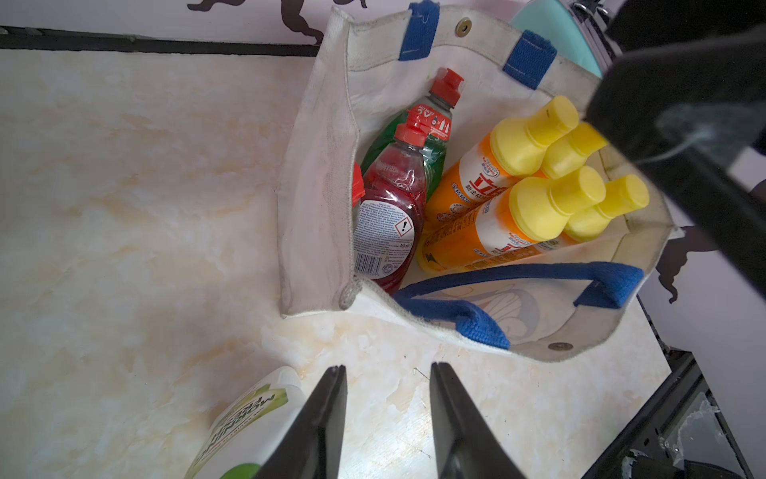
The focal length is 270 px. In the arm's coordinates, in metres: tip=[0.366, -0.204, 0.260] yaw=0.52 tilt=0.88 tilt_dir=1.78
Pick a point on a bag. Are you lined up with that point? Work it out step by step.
Bag: pixel (379, 58)
Spot straight below the gripper: (311, 350)
Error right in the picture: about 0.005 m
Error up in the picture: about 0.182 m
Picture right, in the arm's axes = (cos(yaw), sin(yaw)) = (cos(0.52), sin(0.52)) = (0.868, 0.497)
Picture up, in the arm's axes = (-sin(yaw), cos(yaw)) = (-0.497, 0.868)
Move = error right * picture right + error up * picture up = 0.005 * (0.868, 0.497) + 0.182 * (-0.497, 0.868) = (-0.086, 0.160) m
Target = tip + move = (0.366, -0.204) + (-0.086, 0.160) = (0.280, -0.044) m
Length of the move = sqrt((-0.086)^2 + 0.160^2) = 0.182 m
Lined up (within 0.02 m)? 0.182 >= 0.02, so no
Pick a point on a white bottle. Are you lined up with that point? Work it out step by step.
White bottle: pixel (248, 430)
Spot straight below the gripper: (311, 350)
Error right in the picture: about -0.049 m
Error up in the picture: about -0.038 m
Picture right, in the arm's axes = (cos(yaw), sin(yaw)) = (cos(0.52), sin(0.52)) = (0.868, 0.497)
Picture up, in the arm's axes = (-sin(yaw), cos(yaw)) = (-0.497, 0.868)
Move = error right * picture right + error up * picture up = -0.049 * (0.868, 0.497) + (-0.038) * (-0.497, 0.868) = (-0.024, -0.057) m
Target = tip + move = (0.366, -0.204) + (-0.024, -0.057) = (0.342, -0.261) m
Length of the move = sqrt((-0.024)^2 + (-0.057)^2) = 0.062 m
Lined up (within 0.02 m)? 0.062 >= 0.02, so no
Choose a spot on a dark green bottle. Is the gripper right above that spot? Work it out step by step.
Dark green bottle: pixel (440, 102)
Spot straight below the gripper: (311, 350)
Error right in the picture: about 0.088 m
Error up in the picture: about 0.222 m
Picture right, in the arm's axes = (cos(yaw), sin(yaw)) = (cos(0.52), sin(0.52)) = (0.868, 0.497)
Picture up, in the arm's axes = (-sin(yaw), cos(yaw)) = (-0.497, 0.868)
Move = error right * picture right + error up * picture up = 0.088 * (0.868, 0.497) + 0.222 * (-0.497, 0.868) = (-0.034, 0.236) m
Target = tip + move = (0.366, -0.204) + (-0.034, 0.236) = (0.332, 0.032) m
Length of the move = sqrt((-0.034)^2 + 0.236^2) = 0.238 m
Lined up (within 0.02 m)? 0.238 >= 0.02, so no
